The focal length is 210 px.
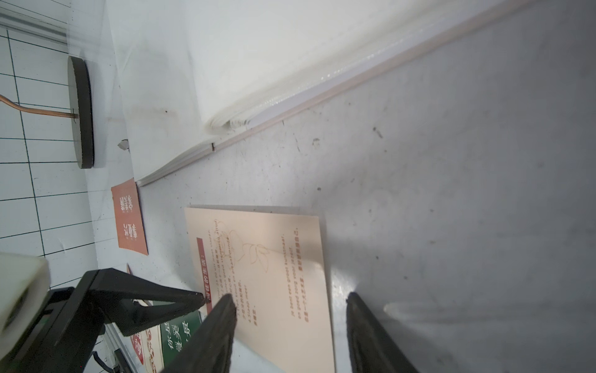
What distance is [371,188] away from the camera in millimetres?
85

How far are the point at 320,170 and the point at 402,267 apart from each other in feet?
0.165

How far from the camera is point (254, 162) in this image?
0.128m

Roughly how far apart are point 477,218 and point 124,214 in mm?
430

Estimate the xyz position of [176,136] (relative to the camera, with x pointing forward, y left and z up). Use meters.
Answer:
(0.171, 0.093, 0.038)

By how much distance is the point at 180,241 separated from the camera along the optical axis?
0.687ft

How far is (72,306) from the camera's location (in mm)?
143

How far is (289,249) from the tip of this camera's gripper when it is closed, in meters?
0.028

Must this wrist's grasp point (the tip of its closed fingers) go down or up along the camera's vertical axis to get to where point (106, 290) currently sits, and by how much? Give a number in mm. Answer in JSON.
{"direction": "down", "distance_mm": 23}

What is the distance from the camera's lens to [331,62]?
0.245 feet

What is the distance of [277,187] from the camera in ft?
0.388

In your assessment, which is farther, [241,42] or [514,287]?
[241,42]

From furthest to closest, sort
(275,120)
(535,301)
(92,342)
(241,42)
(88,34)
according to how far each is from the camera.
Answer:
(88,34) → (92,342) → (275,120) → (241,42) → (535,301)

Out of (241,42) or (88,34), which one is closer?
(241,42)

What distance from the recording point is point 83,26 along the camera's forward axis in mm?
400

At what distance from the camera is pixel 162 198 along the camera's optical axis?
23.0 centimetres

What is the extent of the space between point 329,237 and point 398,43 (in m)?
0.077

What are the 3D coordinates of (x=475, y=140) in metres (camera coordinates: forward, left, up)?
(0.064, -0.058, 0.013)

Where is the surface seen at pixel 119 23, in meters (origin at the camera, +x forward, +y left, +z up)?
(0.230, 0.187, 0.168)

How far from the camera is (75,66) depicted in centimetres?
40.1

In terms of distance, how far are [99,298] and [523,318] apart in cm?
24.0

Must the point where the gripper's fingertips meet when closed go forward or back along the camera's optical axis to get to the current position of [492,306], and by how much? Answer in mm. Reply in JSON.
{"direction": "back", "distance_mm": 30}

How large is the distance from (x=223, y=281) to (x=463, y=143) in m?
0.168

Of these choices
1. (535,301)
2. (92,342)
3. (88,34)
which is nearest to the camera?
(535,301)

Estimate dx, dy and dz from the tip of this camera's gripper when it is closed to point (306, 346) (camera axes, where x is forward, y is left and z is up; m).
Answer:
(0.021, -0.009, -0.032)

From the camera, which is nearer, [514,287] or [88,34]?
[514,287]

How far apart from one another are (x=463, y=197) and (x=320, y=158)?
5.5 centimetres
